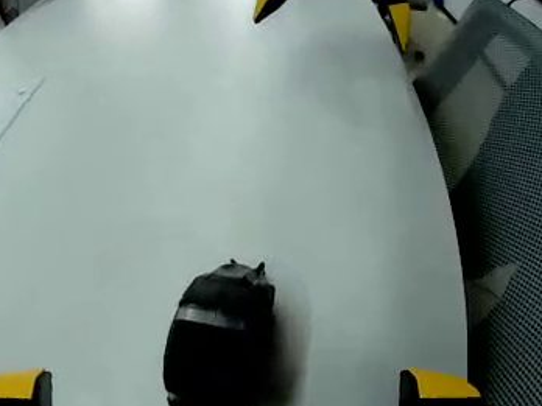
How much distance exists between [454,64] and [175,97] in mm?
334

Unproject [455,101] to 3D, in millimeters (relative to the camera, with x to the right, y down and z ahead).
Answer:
(215, -118, 327)

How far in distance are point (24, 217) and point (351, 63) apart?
0.437 metres

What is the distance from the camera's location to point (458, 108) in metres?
0.321

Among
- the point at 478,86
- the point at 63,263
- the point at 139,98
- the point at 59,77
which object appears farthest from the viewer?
the point at 59,77

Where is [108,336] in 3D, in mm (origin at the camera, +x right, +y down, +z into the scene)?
(-121, 101, 212)

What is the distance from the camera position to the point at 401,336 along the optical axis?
0.691 ft

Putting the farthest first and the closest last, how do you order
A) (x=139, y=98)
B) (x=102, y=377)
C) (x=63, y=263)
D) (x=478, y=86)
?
(x=139, y=98)
(x=478, y=86)
(x=63, y=263)
(x=102, y=377)

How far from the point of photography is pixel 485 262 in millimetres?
248

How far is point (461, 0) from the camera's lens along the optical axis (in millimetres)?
1874

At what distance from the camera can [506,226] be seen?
0.770 ft

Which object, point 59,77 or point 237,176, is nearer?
point 237,176

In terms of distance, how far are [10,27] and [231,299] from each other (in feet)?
4.203

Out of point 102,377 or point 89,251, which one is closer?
point 102,377

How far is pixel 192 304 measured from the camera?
0.143 metres

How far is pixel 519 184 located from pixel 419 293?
13.6 cm

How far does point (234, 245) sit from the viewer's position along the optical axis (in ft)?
0.840

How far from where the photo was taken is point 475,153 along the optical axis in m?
0.290

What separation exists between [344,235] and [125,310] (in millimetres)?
182

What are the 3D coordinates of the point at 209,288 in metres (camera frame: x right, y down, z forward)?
(-0.029, 0.041, 0.151)

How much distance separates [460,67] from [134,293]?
1.327ft

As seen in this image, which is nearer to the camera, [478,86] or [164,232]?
[164,232]

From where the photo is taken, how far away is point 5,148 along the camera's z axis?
0.351 m
